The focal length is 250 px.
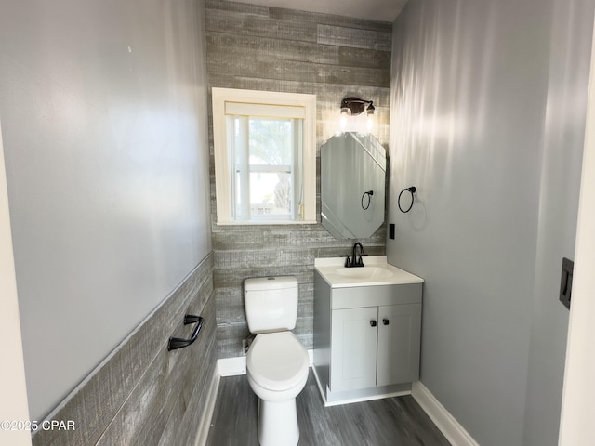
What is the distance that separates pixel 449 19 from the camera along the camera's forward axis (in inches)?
53.5

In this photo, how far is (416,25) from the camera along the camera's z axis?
1.63 m

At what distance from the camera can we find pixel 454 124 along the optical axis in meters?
1.35

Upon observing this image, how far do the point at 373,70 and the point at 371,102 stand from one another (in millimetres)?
291

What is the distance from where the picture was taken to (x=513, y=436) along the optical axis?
1.07 metres

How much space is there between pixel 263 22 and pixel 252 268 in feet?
5.90

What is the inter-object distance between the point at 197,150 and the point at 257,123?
66 cm

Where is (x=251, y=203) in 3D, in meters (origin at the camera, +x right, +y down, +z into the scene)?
(-0.38, -0.16, 2.01)

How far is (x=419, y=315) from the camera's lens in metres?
1.66

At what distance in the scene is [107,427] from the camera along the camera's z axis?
1.91 ft

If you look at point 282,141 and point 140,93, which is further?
point 282,141

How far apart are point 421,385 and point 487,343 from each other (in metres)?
0.73

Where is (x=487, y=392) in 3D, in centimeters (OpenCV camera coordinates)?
(92, 82, 119)

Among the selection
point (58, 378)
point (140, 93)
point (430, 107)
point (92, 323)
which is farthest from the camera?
point (430, 107)

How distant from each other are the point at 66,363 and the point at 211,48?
1.96m

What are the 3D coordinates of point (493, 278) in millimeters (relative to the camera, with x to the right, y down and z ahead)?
(915, 259, 1149)

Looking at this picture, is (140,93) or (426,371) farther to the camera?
(426,371)

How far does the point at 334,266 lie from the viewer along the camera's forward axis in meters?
2.00

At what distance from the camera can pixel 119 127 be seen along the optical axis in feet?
2.18

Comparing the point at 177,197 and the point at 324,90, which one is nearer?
the point at 177,197

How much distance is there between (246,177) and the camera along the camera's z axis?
1974 mm

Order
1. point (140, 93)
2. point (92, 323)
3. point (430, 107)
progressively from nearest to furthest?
point (92, 323) → point (140, 93) → point (430, 107)

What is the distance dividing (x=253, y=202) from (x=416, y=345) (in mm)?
1574
